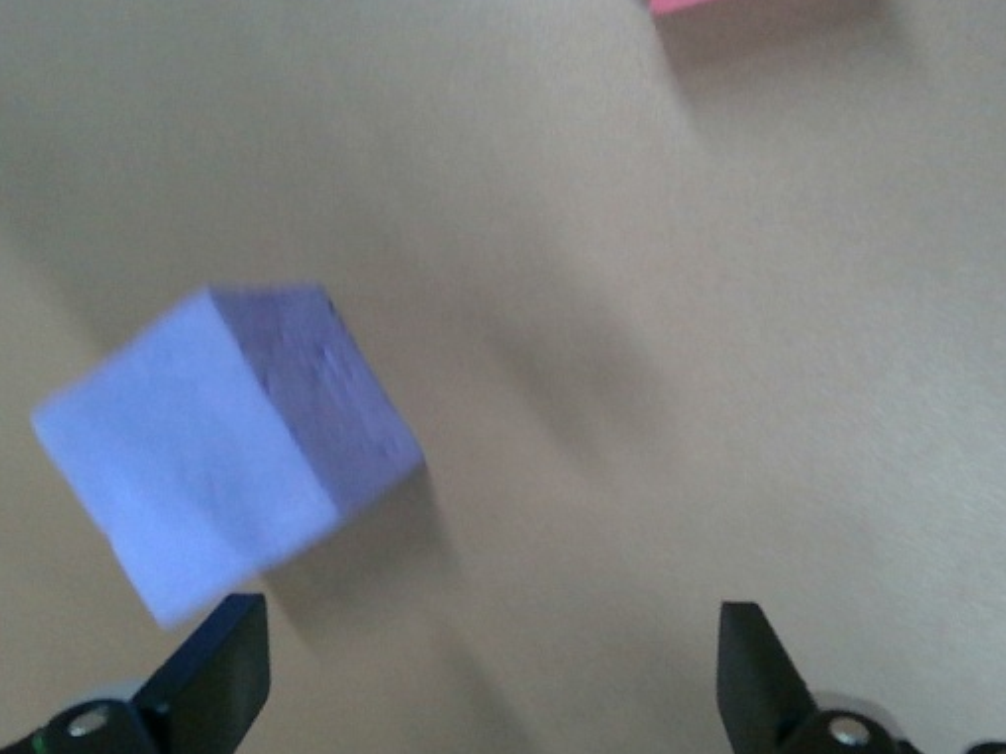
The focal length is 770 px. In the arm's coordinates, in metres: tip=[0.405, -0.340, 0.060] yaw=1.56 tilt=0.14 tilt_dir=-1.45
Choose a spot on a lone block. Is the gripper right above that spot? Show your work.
Lone block: pixel (230, 454)
Where the gripper would land: (539, 534)
Offset right in the image ≈ -0.063 m
Offset up in the image ≈ 0.038 m
Image right, in the arm's axes = (cos(yaw), sin(yaw)) = (cos(1.56), sin(1.56)) = (0.011, 1.000)
Image up, in the arm's axes = (-sin(yaw), cos(yaw)) = (-1.000, 0.011)
Move = offset right × image right + offset up × image up = -0.063 × (0.011, 1.000) + 0.038 × (-1.000, 0.011) = (-0.039, -0.063) m
Target = tip + move = (0.405, -0.340) + (-0.039, -0.063) = (0.366, -0.403) m
Distance to move = √((-0.039)² + (-0.063)²) = 0.074 m
Lined up (within 0.02 m)? 0.074 ≥ 0.02, so no
